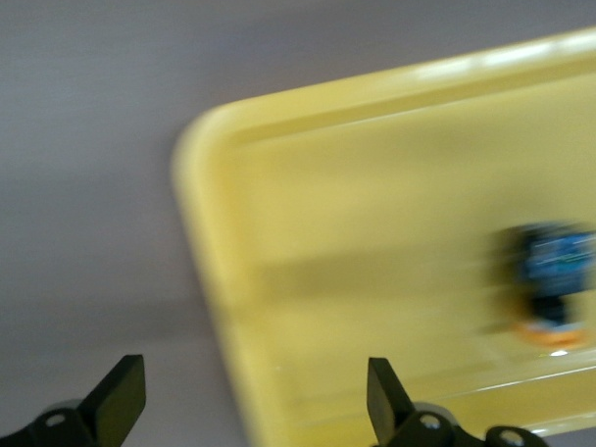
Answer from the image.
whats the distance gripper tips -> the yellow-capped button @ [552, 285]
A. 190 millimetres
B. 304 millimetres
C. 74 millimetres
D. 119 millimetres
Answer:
A.
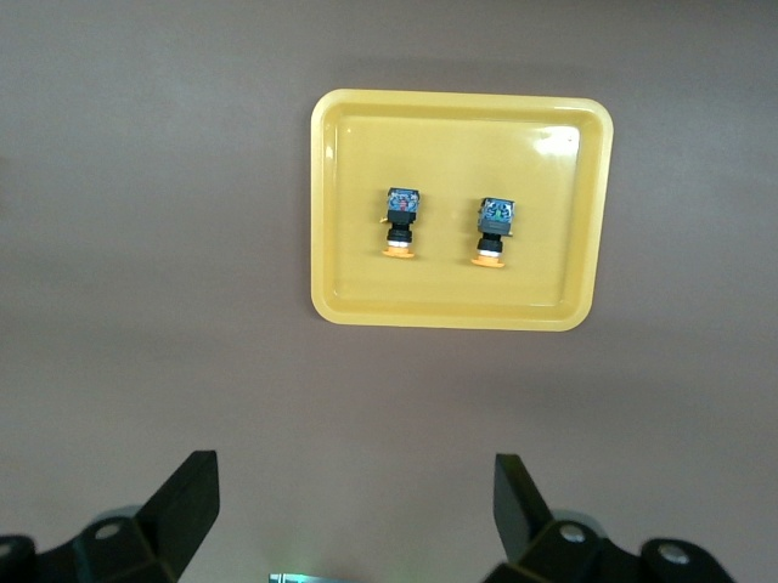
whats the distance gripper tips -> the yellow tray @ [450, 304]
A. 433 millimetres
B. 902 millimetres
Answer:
A.
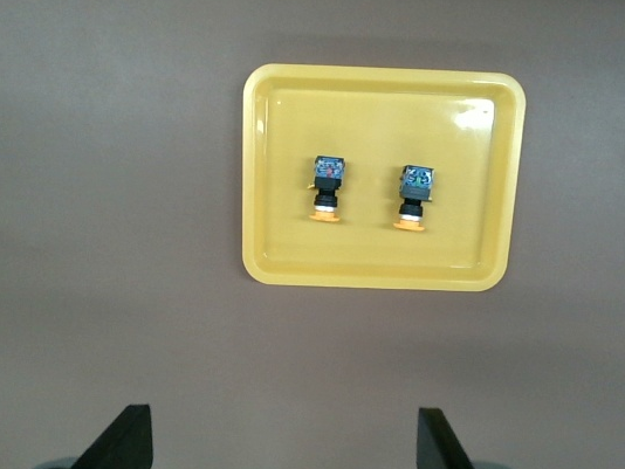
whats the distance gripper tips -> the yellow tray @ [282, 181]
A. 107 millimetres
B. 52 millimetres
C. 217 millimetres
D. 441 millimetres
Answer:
D.
